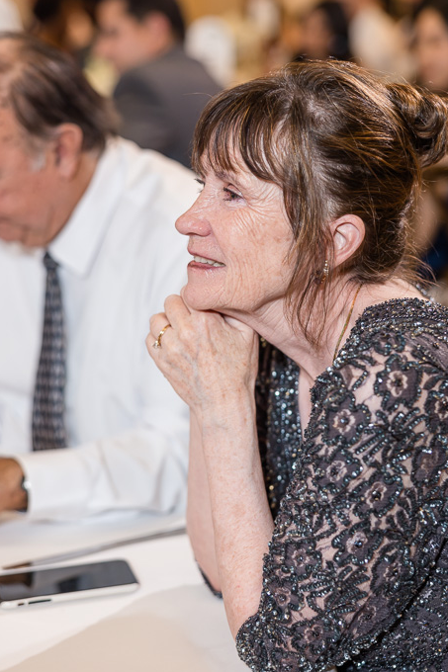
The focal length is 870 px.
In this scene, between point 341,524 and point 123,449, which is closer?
point 341,524

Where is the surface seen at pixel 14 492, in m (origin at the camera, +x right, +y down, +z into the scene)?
(-0.37, 0.28, 1.55)

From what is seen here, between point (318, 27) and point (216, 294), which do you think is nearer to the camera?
point (216, 294)

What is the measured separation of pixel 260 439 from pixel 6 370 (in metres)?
0.92

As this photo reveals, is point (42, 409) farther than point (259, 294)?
Yes

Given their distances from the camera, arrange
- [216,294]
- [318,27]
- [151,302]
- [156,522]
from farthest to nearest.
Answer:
[318,27]
[151,302]
[156,522]
[216,294]

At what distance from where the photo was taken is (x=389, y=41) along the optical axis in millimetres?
6796

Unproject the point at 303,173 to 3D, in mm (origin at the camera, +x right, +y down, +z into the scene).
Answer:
(106, -219, 1169)

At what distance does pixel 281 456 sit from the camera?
4.77 feet

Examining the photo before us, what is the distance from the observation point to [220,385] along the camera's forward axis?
127 centimetres

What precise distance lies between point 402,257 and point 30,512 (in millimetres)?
790

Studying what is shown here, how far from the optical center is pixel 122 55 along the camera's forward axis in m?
4.54

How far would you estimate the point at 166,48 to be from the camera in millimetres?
4394

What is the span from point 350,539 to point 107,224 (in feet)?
3.76

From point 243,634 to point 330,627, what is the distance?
0.11 m

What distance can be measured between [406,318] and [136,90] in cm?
287

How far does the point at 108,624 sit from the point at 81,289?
3.14 feet

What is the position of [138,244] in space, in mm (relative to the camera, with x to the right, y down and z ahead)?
(-192, -206, 1964)

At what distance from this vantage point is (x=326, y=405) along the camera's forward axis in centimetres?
110

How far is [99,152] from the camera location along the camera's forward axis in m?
2.04

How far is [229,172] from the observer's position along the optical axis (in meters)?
1.22

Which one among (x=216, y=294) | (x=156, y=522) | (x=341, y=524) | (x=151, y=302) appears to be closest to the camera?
(x=341, y=524)

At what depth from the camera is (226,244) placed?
1229 millimetres
